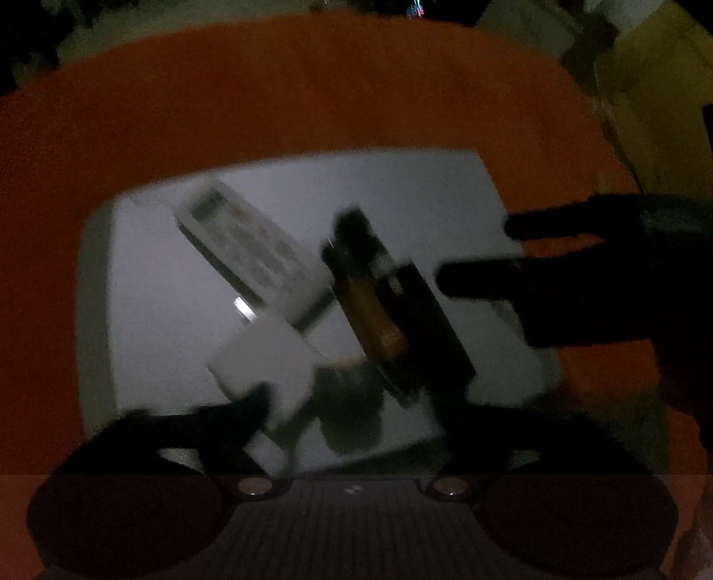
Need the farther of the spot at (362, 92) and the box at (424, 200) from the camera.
spot at (362, 92)

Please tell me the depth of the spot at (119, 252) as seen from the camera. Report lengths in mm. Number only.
223

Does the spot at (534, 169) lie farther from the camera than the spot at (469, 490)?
yep

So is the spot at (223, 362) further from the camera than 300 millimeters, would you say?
nope

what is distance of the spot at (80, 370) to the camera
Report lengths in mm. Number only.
195

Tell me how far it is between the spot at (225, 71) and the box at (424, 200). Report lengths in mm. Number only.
298

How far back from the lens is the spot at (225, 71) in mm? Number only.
316

